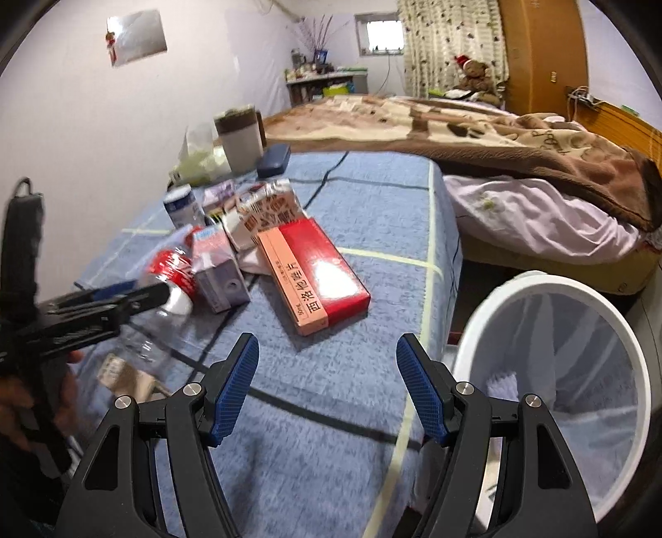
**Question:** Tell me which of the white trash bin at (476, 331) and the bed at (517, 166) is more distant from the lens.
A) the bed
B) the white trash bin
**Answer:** A) the bed

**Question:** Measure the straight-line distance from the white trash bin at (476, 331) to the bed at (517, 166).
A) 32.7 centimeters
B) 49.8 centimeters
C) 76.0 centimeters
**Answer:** B) 49.8 centimeters

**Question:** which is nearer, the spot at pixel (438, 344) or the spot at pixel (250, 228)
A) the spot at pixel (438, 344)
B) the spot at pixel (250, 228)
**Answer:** A) the spot at pixel (438, 344)

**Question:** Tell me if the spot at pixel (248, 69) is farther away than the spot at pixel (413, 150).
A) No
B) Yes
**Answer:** B) Yes

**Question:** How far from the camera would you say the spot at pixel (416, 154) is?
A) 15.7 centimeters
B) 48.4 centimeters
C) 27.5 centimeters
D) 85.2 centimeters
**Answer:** B) 48.4 centimeters

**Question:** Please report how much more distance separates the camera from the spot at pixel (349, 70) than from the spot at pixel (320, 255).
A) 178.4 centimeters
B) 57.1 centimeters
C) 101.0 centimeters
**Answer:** A) 178.4 centimeters

